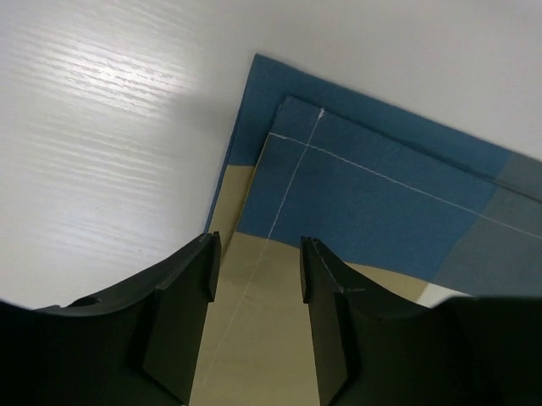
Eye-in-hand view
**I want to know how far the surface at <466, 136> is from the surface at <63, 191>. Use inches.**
Straight line: 9.0 inches.

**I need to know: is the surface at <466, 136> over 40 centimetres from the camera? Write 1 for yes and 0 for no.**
0

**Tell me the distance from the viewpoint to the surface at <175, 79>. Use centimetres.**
16.3 centimetres.

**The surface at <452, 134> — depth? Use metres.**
Roughly 0.193 metres.

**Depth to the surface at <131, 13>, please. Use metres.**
Approximately 0.150 metres.

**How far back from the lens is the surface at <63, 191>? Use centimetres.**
17.5 centimetres or so.

